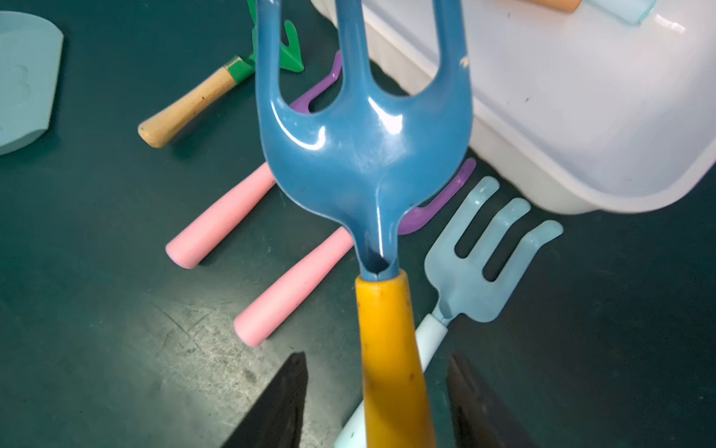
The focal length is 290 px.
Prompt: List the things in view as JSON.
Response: ["blue fork with yellow handle", "pale blue fork", "two purple tools with pink handles", "green tool with wooden handle", "white bin", "pale blue object at left edge", "dark gripper fingers", "dark green surface"]

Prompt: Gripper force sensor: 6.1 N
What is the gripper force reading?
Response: 6.1 N

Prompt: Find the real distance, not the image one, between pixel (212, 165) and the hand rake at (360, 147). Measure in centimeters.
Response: About 22 cm.

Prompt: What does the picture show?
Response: Several colorful small garden tools lie on a dark green surface near a white bin, with one fork held up close to the camera between dark gripper fingers.

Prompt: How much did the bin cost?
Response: Can't tell from the photo.

